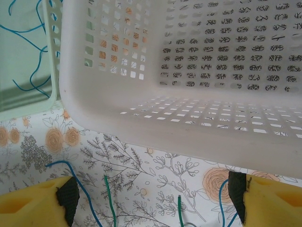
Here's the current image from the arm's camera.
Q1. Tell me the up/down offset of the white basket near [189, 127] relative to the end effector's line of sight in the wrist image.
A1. Up: 17 mm.

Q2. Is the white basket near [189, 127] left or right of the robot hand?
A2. Right.

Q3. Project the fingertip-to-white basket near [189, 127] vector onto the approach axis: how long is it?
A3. 27 mm.

